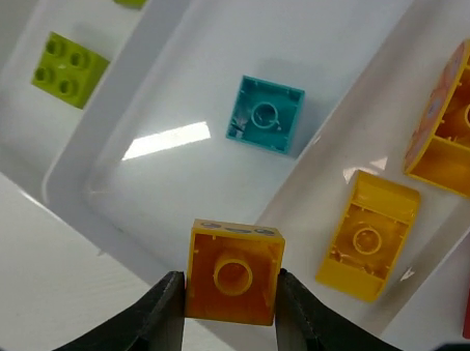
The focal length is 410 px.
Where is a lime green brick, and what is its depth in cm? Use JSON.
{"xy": [70, 70], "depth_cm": 22.2}
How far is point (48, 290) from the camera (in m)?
0.26
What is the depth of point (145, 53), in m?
0.22
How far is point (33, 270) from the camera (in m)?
0.26
